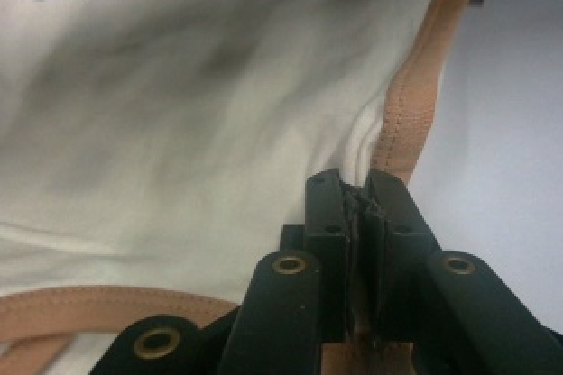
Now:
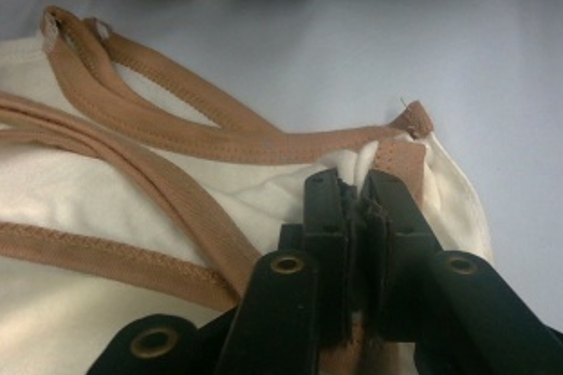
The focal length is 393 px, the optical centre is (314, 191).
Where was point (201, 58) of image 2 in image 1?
out of view
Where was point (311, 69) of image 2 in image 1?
out of view
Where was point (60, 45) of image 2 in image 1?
out of view
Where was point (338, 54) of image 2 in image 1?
out of view
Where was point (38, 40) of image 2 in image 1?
out of view
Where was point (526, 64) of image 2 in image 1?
out of view
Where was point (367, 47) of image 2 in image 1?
out of view
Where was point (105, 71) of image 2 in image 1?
out of view
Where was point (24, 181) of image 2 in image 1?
out of view
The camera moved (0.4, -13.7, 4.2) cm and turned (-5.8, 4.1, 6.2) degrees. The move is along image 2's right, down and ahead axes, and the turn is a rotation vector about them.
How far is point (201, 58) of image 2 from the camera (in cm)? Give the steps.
Match in image 1: out of view, so can't triangulate
Depth by eye ≈ 14.9 cm
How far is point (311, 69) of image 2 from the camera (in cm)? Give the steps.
Match in image 1: out of view, so can't triangulate
Depth by eye ≈ 14.4 cm
